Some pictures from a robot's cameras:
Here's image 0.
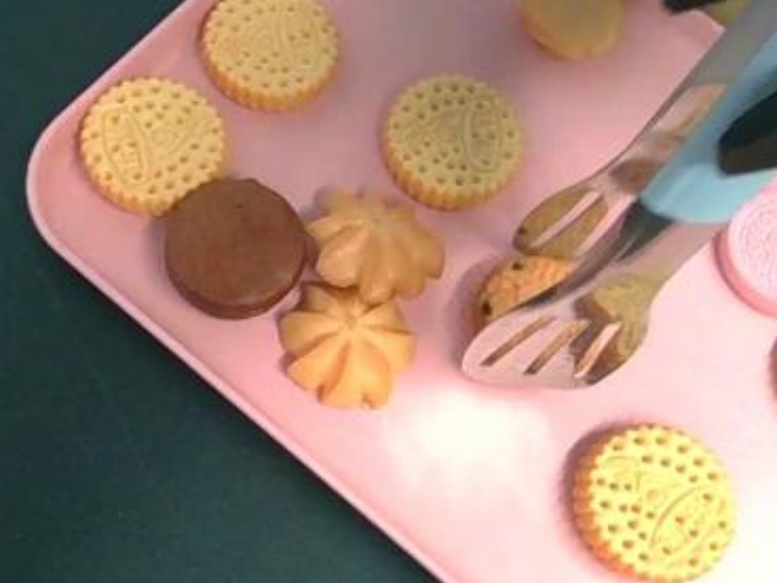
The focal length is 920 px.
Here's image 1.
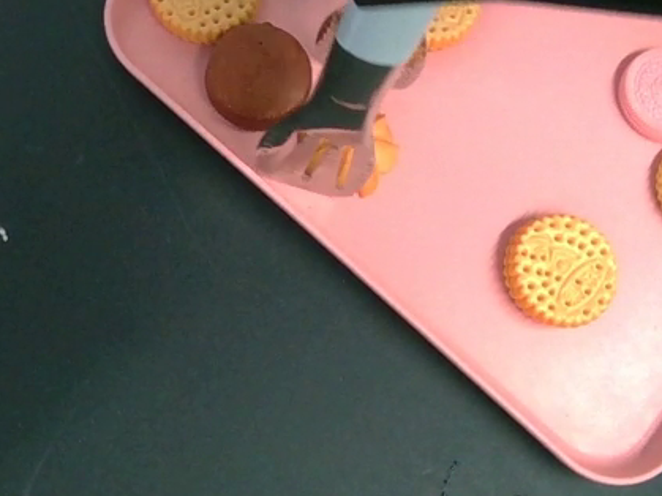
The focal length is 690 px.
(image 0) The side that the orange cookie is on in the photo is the right.
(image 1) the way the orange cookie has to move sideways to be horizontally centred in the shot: left.
